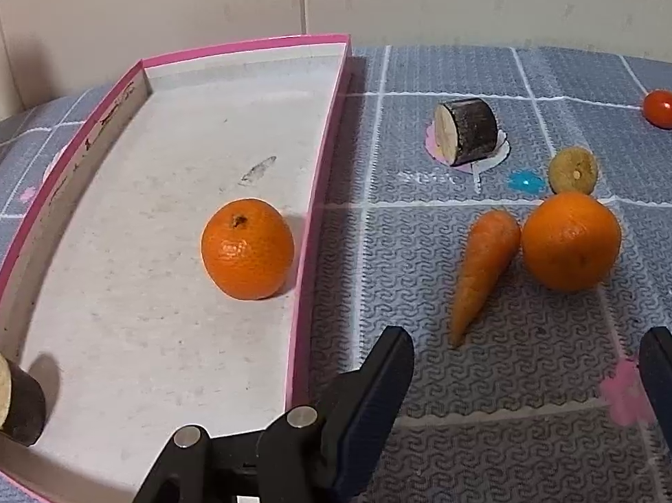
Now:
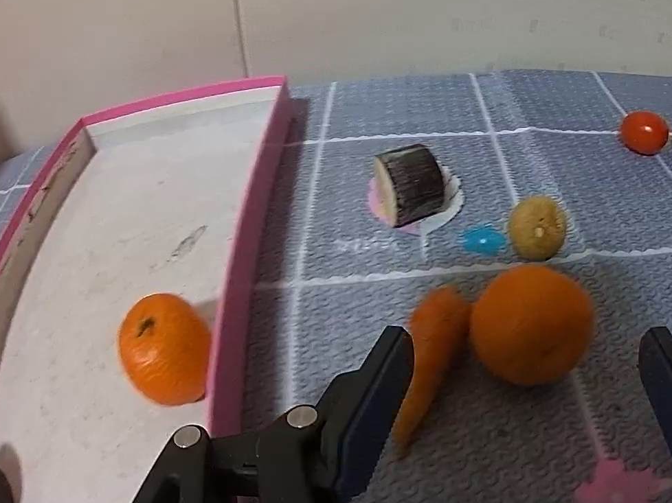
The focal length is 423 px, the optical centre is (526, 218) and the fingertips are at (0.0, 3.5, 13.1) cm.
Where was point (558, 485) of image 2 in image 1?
[586, 377]
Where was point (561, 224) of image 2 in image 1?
[593, 171]
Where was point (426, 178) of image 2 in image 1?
[482, 125]
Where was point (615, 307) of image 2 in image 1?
[635, 241]
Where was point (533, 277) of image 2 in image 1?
[573, 203]
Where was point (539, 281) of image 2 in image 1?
[578, 206]
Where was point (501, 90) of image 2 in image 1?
[539, 64]
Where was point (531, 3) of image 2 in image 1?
out of view
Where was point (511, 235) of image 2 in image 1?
[550, 179]
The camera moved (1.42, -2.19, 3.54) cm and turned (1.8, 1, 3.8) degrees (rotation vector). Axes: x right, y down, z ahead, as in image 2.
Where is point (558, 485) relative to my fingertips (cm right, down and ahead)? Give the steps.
In image 1: (586, 377)
Lens distortion: too large to triangulate
Depth by eye ≈ 11.7 cm
Right of the camera ≈ 1.1 cm
Down from the camera ≈ 8.7 cm
Offset = (right, down, depth) - fingertips = (1.1, 8.7, 11.7) - (0.0, 3.5, 13.1) = (1.1, 5.2, -1.4) cm
Between the fingers? no
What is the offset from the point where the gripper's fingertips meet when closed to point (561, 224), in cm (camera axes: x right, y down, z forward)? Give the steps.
In image 1: (593, 171)
Lens distortion: small
Without the rotation = (593, 171) rotated by (-1.8, -1, -3.8) degrees = (582, 180)
Disparity in y = 180 - 224 = -44 px
Pixels from centre = 180 - 218 = -38 px
Depth = (focal length * move down - pixels from centre * move ahead) / disparity = (423 * (-2.19) - (-38) * 3.54) / (-44) = (-926.37 - (-134.52)) / (-44) = -791.85 / (-44) = 18.0 cm
Right of the camera = (x - centre x) * depth / focal length = (561 - 526) * 18.0 / 423 = 1.5 cm
Down from the camera = (y - centre y) * depth / focal length = (224 - 218) * 18.0 / 423 = 0.3 cm
Offset = (right, down, depth) - fingertips = (1.5, 0.3, 18.0) - (0.0, 3.5, 13.1) = (1.5, -3.2, 4.9) cm
Between the fingers? no
